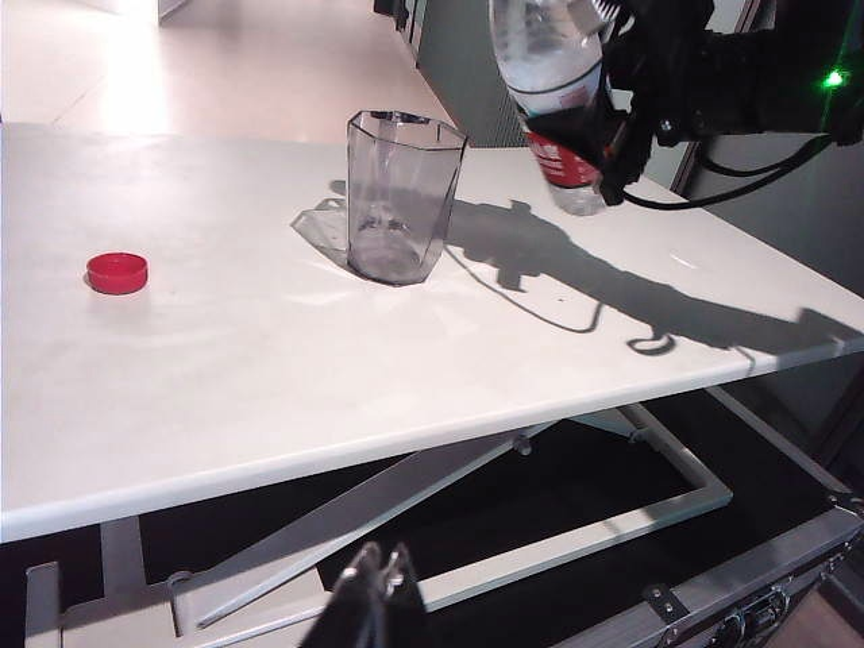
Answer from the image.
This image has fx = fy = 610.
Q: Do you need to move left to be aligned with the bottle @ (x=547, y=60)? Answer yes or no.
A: no
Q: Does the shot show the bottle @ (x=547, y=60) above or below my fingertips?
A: above
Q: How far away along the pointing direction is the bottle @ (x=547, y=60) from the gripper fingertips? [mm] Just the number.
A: 341
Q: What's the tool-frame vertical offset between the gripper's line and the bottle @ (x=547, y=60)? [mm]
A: up: 39
